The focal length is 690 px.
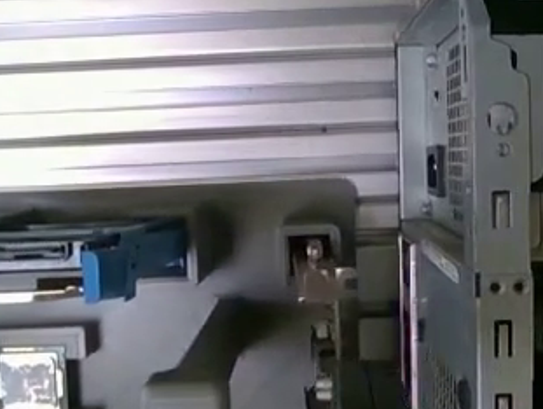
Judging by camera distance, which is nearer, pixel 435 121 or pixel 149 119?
pixel 435 121

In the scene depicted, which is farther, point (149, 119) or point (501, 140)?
point (149, 119)

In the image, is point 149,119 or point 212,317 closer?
point 212,317

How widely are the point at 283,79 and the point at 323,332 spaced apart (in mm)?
136

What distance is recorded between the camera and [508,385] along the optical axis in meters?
0.200

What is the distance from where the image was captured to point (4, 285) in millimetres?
226

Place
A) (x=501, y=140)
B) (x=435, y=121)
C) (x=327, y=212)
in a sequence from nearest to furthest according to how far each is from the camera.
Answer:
(x=501, y=140)
(x=435, y=121)
(x=327, y=212)

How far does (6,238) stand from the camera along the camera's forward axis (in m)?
0.235

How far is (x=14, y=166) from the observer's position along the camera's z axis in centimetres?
38.1

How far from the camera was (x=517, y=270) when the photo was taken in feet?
0.649

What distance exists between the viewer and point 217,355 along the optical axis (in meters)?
0.279

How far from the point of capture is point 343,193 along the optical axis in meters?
0.367

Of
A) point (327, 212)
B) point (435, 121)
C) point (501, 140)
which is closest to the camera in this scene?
point (501, 140)

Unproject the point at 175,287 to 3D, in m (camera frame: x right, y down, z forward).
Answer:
(-0.050, 0.044, 0.370)

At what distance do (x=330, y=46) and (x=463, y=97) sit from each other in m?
0.172

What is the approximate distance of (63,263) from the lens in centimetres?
22.4

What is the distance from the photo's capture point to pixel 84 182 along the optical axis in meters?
0.379

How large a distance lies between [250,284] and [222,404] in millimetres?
137

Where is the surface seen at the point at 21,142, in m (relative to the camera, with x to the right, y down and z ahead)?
(-0.134, -0.033, 0.380)

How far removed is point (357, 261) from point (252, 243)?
57 millimetres

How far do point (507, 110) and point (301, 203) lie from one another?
182 mm

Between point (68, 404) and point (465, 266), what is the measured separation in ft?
0.828

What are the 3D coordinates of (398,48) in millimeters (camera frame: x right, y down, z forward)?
(66, -81, 354)
